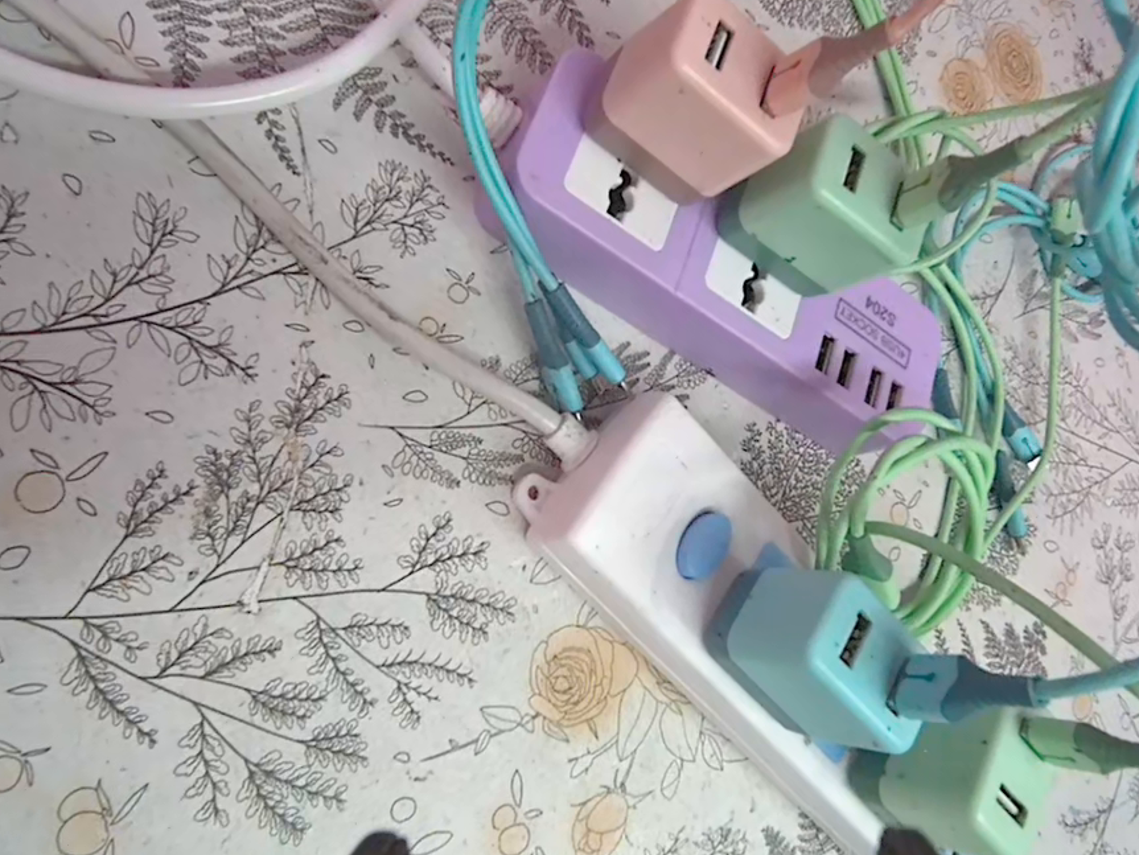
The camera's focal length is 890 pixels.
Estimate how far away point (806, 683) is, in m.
0.212
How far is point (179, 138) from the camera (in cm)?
22.0
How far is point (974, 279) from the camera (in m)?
0.370
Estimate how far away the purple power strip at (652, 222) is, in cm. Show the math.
Physical size ≈ 14.5 cm
Edge pixels: (521, 122), (894, 407)
Size in the image = √((894 - 521)² + (407 - 122)²) = 469 px
Distance = focal length × physical size / size in the image = 890 × 14.5 / 469 = 27.5 cm
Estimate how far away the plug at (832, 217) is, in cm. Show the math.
Physical size ≈ 4.6 cm
Edge pixels: (772, 270), (901, 159)
Size in the image = √((901 - 772)² + (270 - 159)²) = 170 px
Distance = focal length × physical size / size in the image = 890 × 4.6 / 170 = 24.1 cm
